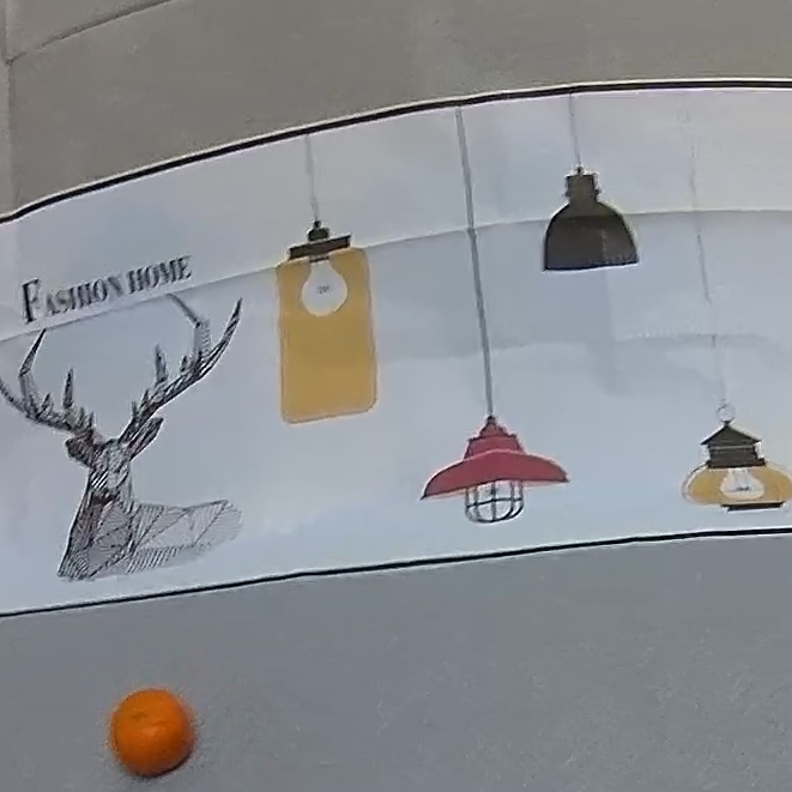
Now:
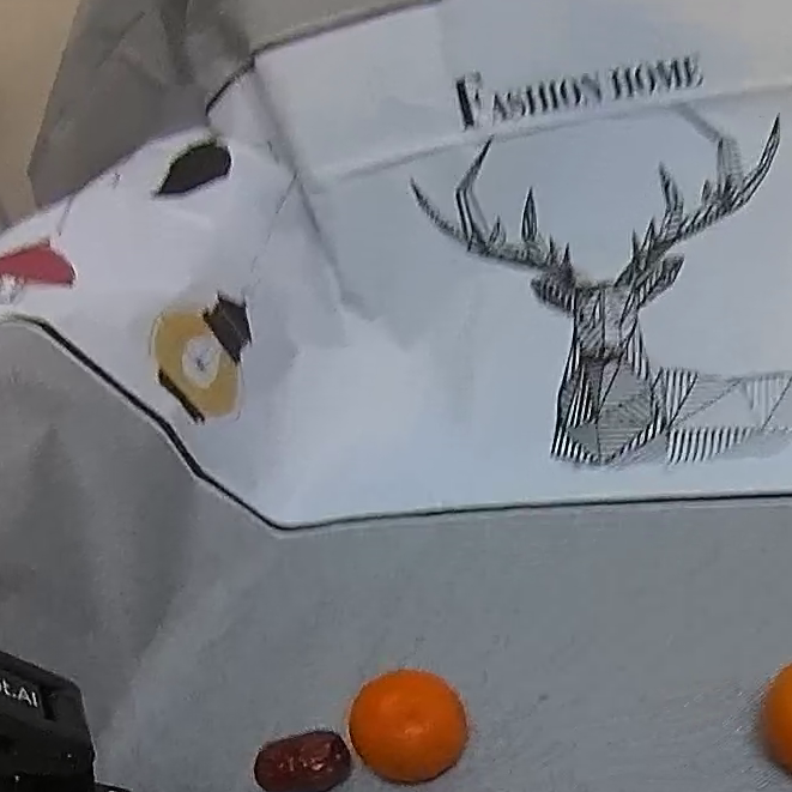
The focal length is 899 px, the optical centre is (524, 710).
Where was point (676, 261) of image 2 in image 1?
[159, 420]
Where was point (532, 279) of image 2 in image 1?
[67, 439]
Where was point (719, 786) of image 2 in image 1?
[91, 779]
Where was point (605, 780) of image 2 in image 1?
[30, 781]
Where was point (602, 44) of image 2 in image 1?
[124, 249]
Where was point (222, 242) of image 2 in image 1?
out of view
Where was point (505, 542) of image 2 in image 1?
[15, 636]
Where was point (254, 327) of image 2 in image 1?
out of view
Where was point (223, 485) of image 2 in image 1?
out of view
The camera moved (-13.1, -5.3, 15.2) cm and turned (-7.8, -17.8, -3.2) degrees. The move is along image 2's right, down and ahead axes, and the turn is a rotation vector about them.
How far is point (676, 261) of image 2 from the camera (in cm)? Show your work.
Match in image 1: (159, 420)
Lens distortion: too large to triangulate
Depth by eye ~ 39.7 cm
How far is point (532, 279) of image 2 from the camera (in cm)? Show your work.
Match in image 1: (67, 439)
Lens distortion: too large to triangulate
Depth by eye ~ 43.1 cm
